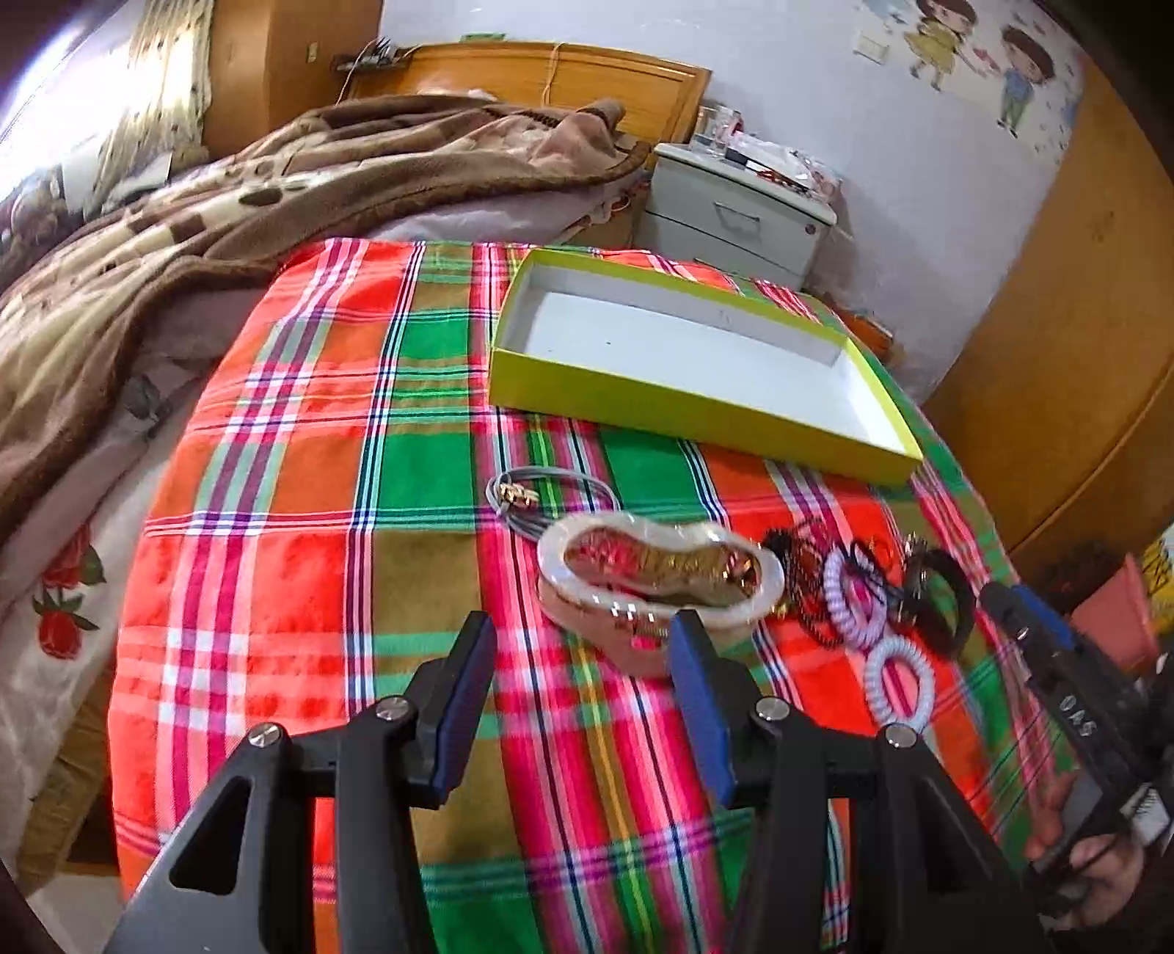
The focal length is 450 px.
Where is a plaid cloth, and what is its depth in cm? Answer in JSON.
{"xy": [320, 548], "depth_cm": 16.0}
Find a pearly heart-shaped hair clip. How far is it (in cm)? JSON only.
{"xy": [601, 564], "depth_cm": 15.8}
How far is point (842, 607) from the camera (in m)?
0.180
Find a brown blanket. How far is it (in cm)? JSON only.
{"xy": [507, 153], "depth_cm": 56.6}
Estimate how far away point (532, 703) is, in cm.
14.6
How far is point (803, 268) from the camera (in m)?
0.776
